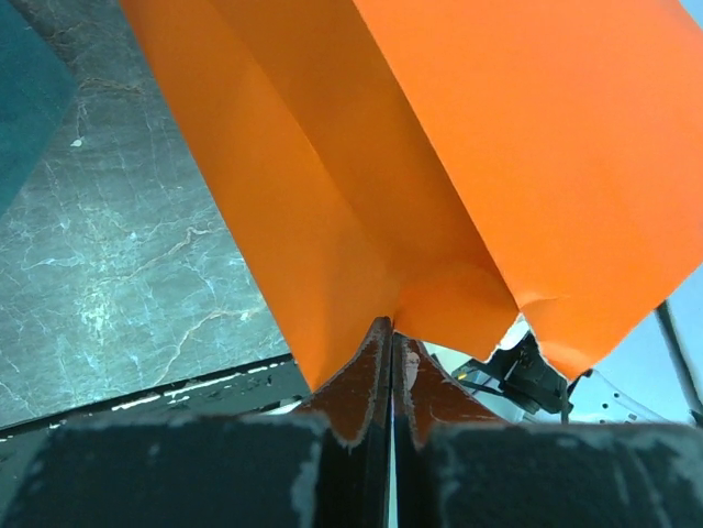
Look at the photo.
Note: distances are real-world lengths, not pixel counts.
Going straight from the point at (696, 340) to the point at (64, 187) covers 82.6 centimetres.
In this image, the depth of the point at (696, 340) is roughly 68.8 centimetres.
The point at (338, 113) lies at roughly 15.4 centimetres from the camera.
